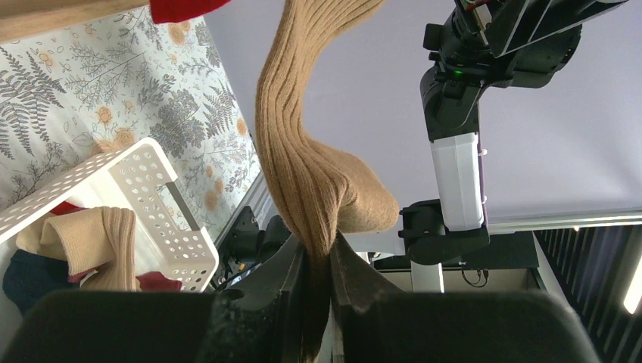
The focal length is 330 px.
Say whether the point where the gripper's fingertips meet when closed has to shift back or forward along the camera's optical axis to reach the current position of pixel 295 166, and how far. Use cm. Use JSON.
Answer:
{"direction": "back", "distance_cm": 3.1}

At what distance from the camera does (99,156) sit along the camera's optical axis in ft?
1.219

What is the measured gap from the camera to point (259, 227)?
77.2 cm

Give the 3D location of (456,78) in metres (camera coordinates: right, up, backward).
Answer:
(0.142, 0.114, -0.344)

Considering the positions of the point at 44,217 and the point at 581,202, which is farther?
the point at 581,202

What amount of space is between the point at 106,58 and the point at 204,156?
0.226 metres

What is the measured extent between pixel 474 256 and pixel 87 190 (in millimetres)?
1012

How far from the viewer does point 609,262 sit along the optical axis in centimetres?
299.0

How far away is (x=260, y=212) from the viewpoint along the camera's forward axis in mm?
792

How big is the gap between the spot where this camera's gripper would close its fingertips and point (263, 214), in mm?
669

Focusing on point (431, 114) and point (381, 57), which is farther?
point (381, 57)

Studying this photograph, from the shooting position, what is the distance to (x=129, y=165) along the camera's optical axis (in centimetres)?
39.9

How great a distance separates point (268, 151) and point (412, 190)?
2.749 ft

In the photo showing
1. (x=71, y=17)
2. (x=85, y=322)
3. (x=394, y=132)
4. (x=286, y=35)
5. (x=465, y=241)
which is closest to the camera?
(x=85, y=322)

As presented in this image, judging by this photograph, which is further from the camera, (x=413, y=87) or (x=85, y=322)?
(x=413, y=87)

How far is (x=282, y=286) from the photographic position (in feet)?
0.257

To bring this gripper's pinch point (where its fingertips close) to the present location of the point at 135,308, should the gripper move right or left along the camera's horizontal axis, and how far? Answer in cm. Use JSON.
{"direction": "left", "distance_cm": 1.7}

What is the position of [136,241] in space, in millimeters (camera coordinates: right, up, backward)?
(-252, -77, -437)

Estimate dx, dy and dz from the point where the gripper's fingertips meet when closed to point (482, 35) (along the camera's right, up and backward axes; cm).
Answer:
(12.8, 13.7, -10.5)

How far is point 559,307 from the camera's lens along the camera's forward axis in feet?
0.107

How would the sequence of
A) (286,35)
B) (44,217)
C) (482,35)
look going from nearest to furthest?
(286,35) → (482,35) → (44,217)

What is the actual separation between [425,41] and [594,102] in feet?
1.800

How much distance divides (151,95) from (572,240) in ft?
14.360

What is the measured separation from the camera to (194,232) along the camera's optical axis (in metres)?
0.449

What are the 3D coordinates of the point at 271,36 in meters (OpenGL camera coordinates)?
(-0.115, 0.332, -0.724)

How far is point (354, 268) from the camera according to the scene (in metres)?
0.088

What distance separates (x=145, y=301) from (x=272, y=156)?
0.088m
